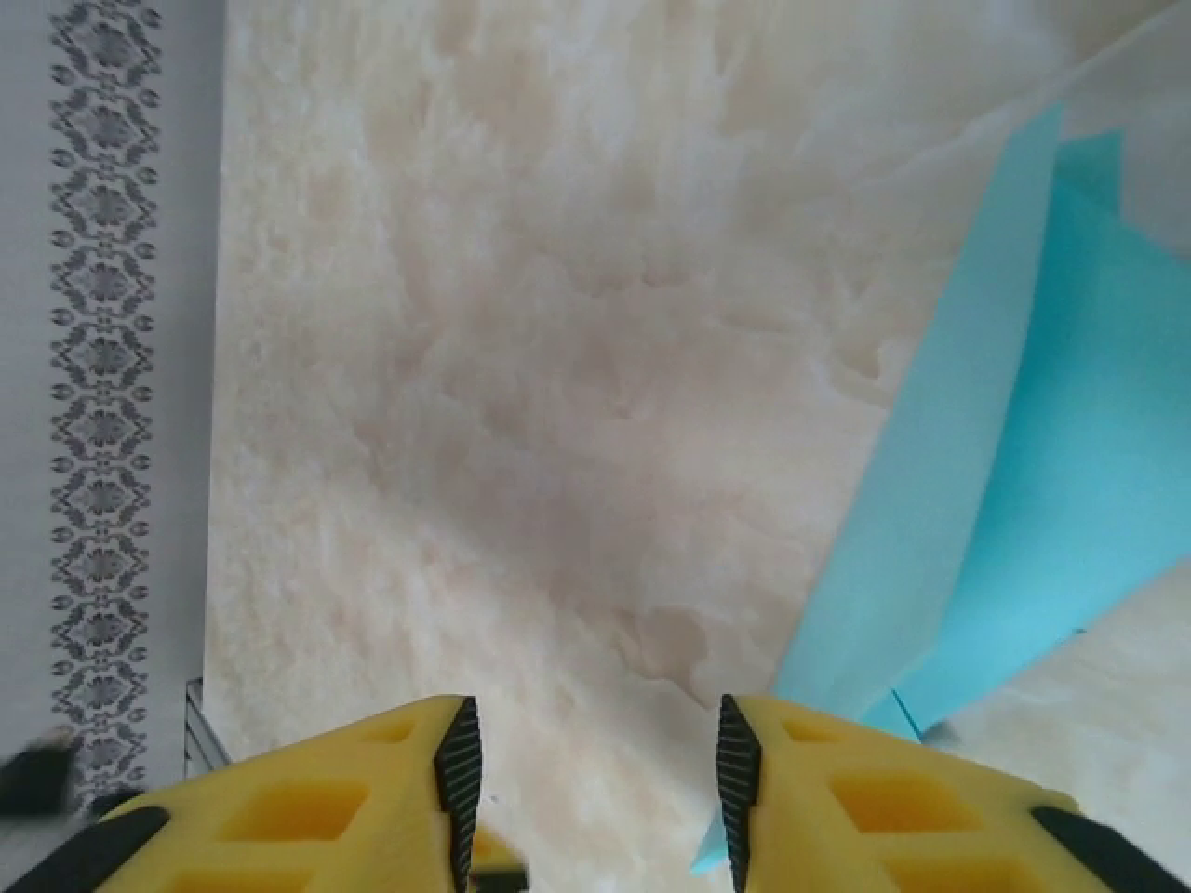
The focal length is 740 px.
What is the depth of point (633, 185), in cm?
24.0
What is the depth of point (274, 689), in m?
0.508
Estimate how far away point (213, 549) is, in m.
0.614
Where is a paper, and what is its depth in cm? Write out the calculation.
Pixel: (1024, 497)
Opposite edges: (937, 721), (1145, 240)
Size in pixels = √((1145 - 937)² + (721 - 240)²) = 524 px
True size ≈ 11.1 cm
Distance from the camera = focal length · true size / size in pixels = 740 · 11.1 / 524 = 15.7 cm
